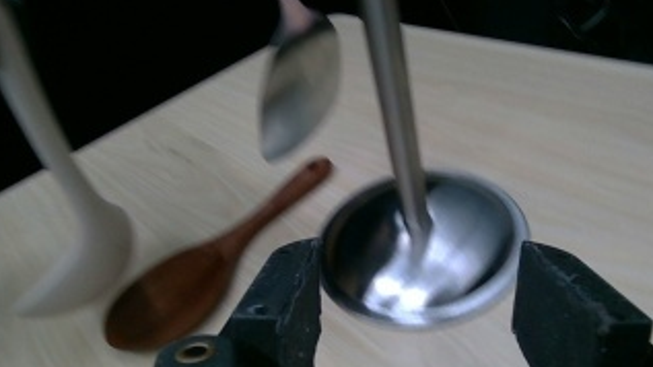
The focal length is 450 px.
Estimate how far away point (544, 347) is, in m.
0.082
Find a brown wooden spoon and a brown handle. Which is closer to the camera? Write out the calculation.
Brown wooden spoon: at (169, 299), depth ≈ 30.2 cm
Brown handle: at (316, 172), depth ≈ 37.4 cm
Depths: 30.2 < 37.4
Answer: brown wooden spoon
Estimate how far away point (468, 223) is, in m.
0.303
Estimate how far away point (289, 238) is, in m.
0.339
